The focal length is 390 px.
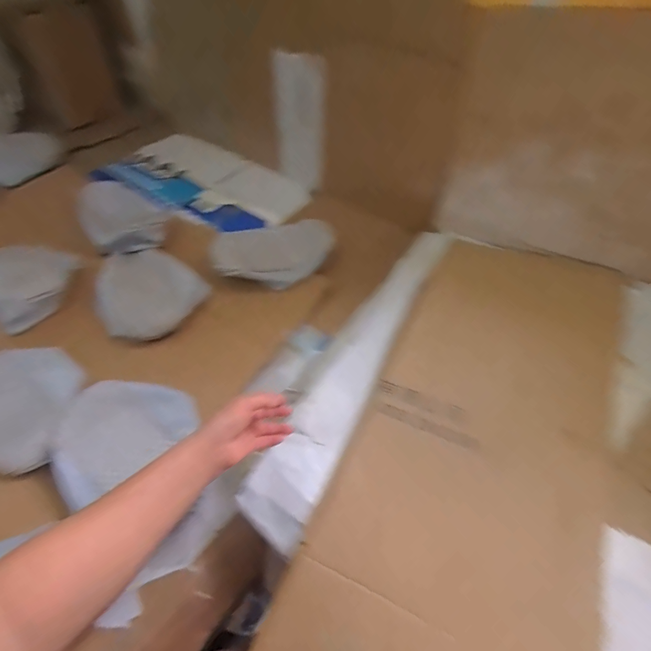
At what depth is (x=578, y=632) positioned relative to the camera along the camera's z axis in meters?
0.445

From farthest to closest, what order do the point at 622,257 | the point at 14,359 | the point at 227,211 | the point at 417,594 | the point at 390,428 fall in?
the point at 227,211 → the point at 14,359 → the point at 622,257 → the point at 390,428 → the point at 417,594

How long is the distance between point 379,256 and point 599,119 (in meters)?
0.507

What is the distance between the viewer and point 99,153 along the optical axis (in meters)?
1.571

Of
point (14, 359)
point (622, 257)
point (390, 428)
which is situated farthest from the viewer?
point (14, 359)

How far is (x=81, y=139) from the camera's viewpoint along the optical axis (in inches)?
58.72

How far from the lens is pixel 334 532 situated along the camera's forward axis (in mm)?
545

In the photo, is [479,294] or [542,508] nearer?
[542,508]

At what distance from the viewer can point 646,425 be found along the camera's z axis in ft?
1.998

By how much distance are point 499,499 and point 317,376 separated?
351mm

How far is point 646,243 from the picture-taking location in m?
0.723

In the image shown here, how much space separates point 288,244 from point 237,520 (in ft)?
1.973

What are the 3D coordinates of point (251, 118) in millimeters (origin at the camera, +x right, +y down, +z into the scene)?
(-238, -663, 1261)

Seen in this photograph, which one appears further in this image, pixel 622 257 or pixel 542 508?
pixel 622 257

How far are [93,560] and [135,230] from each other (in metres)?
0.871

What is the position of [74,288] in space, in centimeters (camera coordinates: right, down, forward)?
(-61.3, -9.2, 96.2)

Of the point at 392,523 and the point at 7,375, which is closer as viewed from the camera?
the point at 392,523

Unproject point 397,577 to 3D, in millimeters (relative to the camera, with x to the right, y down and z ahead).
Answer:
(95, 334, 521)

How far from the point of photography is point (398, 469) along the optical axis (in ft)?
1.899

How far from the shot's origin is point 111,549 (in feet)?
1.186

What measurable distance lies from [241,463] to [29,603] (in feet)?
1.274

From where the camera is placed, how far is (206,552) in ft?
2.164

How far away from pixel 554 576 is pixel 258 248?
31.76 inches
